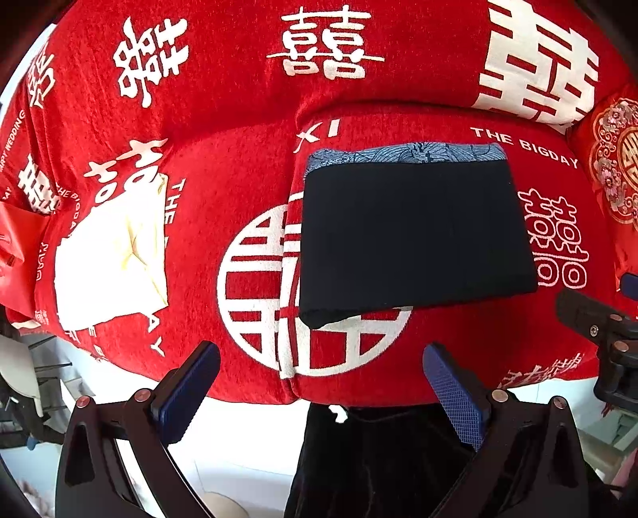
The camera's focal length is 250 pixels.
Query: How far is it from pixel (274, 144) over to pixel (356, 284)? Measure in millimeters.
Result: 336
Query: Could you work out the distance between pixel (115, 225) and pixel (362, 233)? Measure in millimeters.
Result: 530
Query: In this image, is pixel (356, 284) over 600 millimetres away from the camera? Answer yes or no.
Result: No
Query: Taking pixel (362, 233) as the closer one, how much farther is pixel (274, 144)? Measure in millimeters.
Result: 170
Query: how far is it pixel (243, 431) to pixel (273, 87)
Measure in millimeters.
Result: 1067
Query: Please report the distance between the lens and pixel (264, 381). Measure in millimeters.
Result: 337
Query: How far is pixel (115, 225) from where the picture was taken? Measure in millimeters.
Result: 407
Query: I want to know how far pixel (243, 431) is from the camera. Measure in millimeters.
Result: 773
